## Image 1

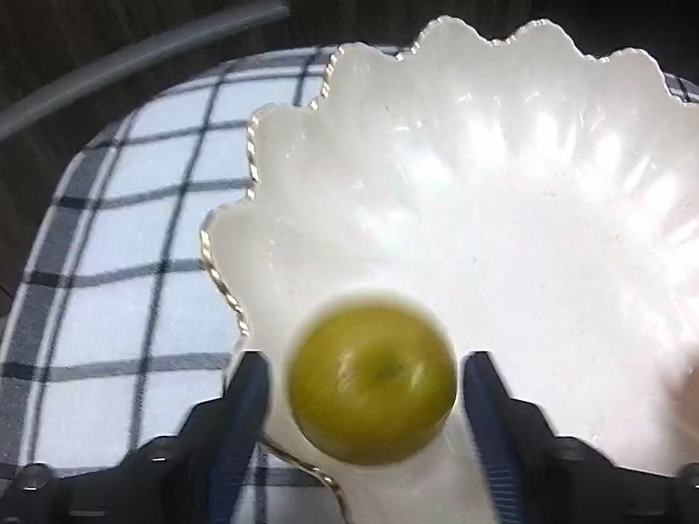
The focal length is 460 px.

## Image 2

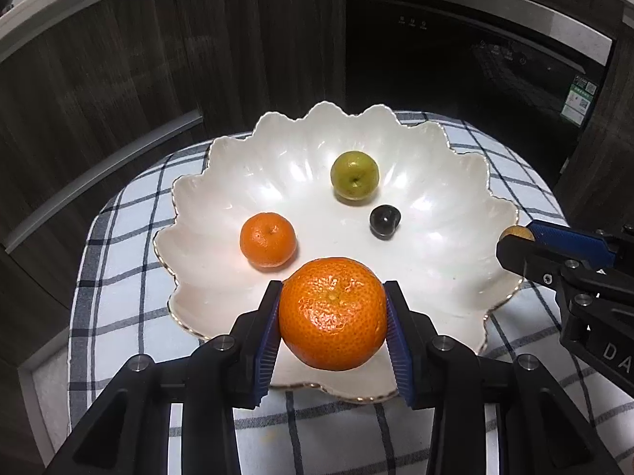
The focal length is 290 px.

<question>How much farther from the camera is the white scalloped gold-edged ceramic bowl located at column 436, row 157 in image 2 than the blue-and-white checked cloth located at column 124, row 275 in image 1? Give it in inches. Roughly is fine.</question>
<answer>2</answer>
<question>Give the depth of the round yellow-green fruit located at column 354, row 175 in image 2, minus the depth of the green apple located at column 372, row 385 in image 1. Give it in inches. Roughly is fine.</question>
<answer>7</answer>
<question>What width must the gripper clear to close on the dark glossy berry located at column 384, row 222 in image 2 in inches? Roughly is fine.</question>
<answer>1</answer>
